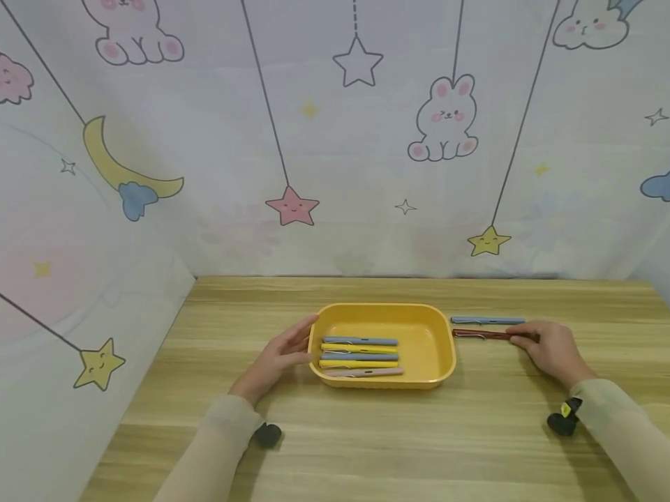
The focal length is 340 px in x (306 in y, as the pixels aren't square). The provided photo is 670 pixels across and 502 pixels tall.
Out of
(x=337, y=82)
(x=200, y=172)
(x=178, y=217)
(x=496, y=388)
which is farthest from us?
(x=178, y=217)

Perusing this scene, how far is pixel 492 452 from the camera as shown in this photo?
0.491 m

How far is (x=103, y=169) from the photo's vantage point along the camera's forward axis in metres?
0.573

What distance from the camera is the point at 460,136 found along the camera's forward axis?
1.757 feet

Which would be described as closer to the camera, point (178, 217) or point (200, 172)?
point (200, 172)

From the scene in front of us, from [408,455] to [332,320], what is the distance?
26.8 centimetres

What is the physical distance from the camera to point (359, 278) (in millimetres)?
807

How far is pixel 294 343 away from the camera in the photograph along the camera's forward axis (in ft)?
1.992

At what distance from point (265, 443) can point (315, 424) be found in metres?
0.080

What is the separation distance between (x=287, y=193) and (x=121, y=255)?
30.7 cm

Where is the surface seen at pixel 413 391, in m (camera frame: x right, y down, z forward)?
(0.134, 0.267, 0.579)

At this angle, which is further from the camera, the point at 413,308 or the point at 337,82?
the point at 413,308

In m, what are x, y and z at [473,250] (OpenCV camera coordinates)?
(0.295, -0.001, 0.717)

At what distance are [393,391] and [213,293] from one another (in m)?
0.443

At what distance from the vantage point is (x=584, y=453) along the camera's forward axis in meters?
0.484

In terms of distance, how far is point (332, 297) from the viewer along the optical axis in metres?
0.738

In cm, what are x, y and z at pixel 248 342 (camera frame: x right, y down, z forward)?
(-16.8, 20.0, 67.6)

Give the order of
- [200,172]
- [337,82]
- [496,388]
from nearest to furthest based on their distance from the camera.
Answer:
1. [337,82]
2. [496,388]
3. [200,172]

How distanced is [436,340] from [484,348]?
0.307ft

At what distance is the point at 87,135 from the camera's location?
0.550m

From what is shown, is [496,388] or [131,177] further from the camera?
[131,177]

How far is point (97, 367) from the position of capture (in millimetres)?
540

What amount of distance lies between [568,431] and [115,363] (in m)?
0.701
